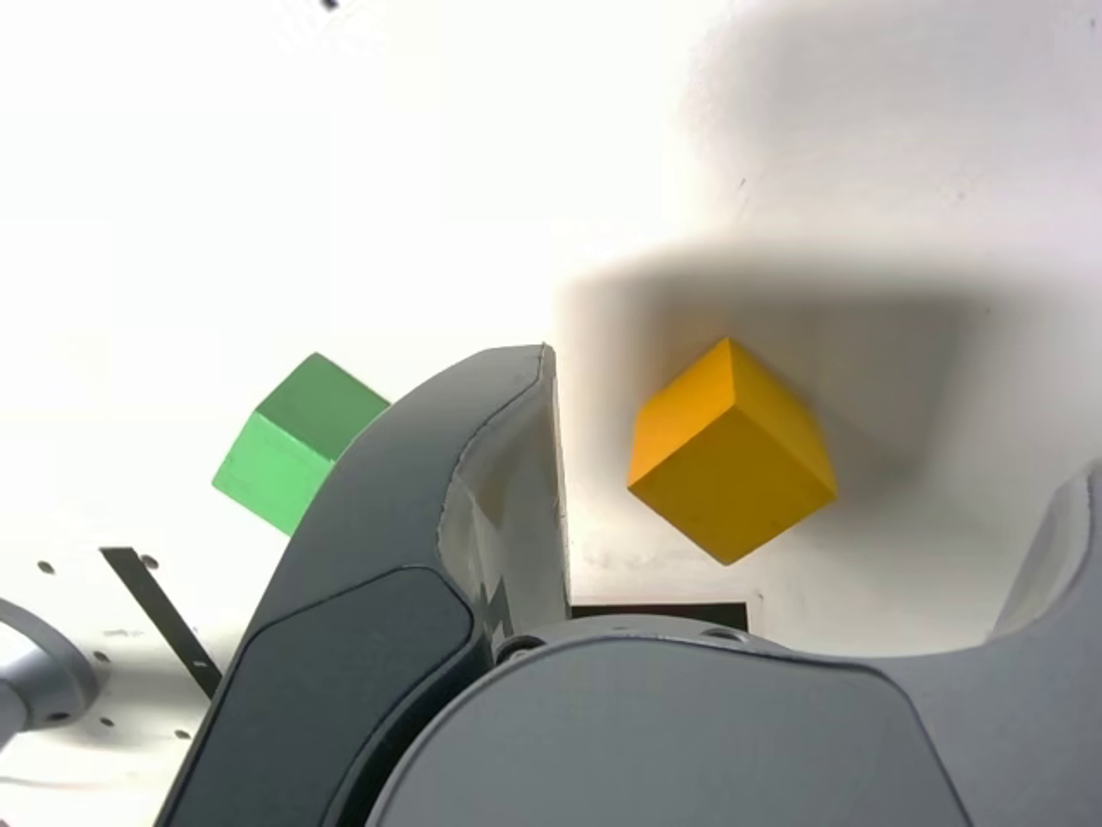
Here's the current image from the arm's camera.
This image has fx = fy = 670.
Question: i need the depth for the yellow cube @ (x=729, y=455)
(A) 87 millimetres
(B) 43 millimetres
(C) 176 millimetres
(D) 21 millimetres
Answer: C

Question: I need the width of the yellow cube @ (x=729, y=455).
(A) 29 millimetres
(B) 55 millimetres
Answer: B

